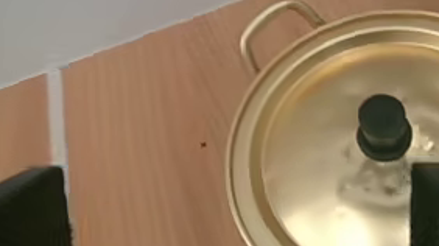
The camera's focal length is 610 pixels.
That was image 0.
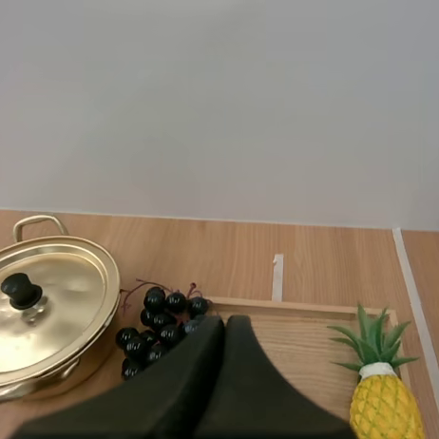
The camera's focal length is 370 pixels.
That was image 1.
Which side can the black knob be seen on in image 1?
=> Left
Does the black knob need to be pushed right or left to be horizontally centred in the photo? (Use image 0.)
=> Left
